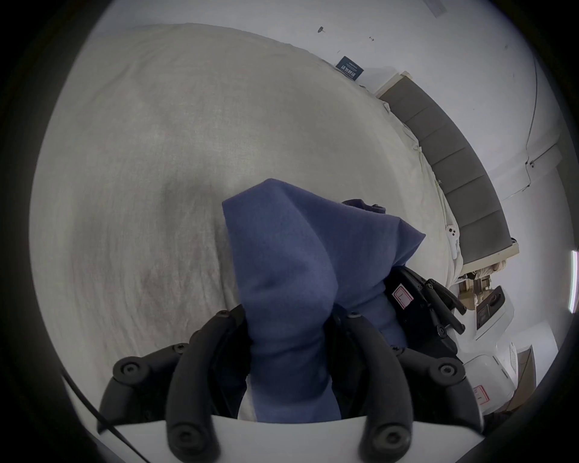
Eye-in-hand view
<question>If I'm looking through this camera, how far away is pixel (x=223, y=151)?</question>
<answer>12.2 centimetres</answer>
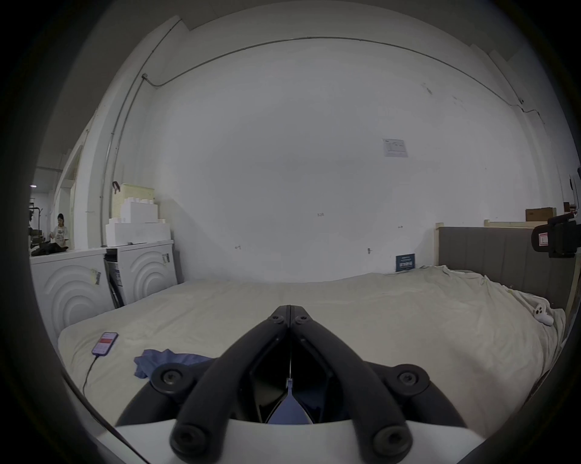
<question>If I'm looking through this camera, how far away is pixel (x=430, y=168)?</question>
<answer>106.3 centimetres</answer>
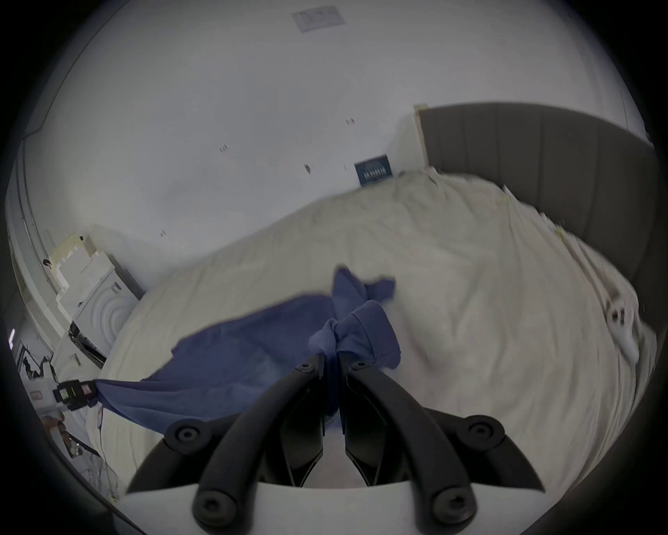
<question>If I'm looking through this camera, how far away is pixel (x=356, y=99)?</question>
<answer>70.0 centimetres</answer>
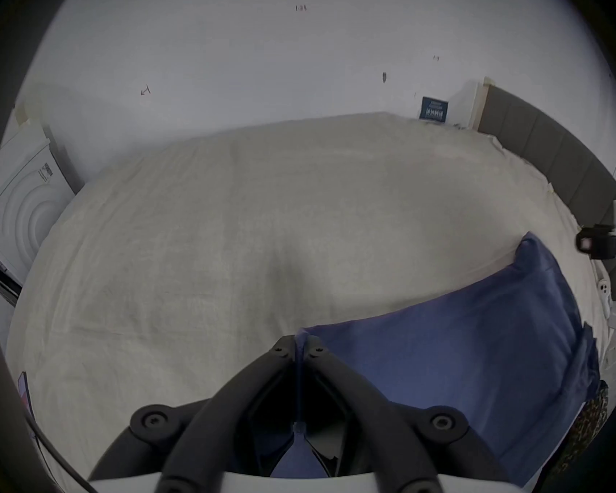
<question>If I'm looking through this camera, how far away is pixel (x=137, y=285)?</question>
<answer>22.9 centimetres</answer>
